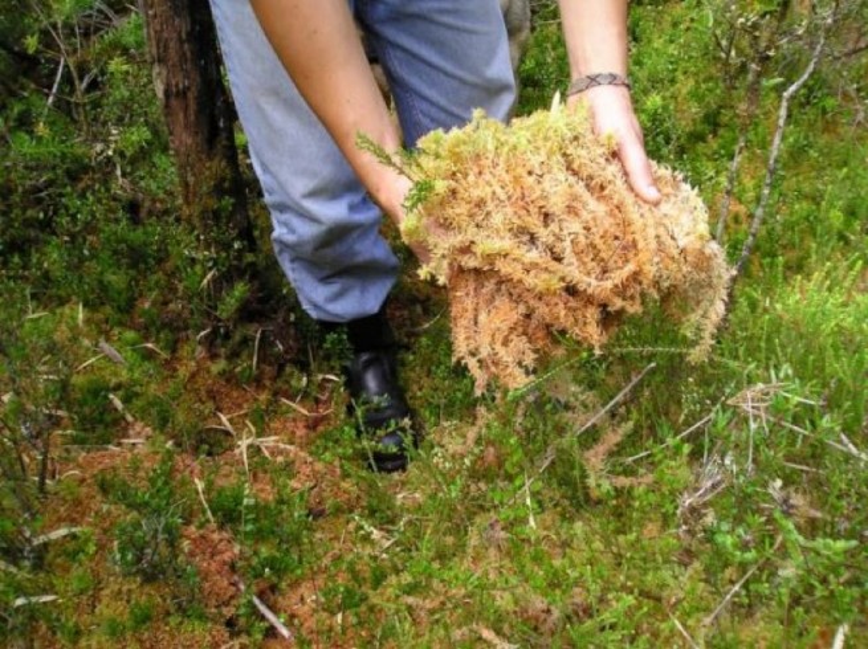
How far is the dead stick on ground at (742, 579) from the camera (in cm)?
197.5
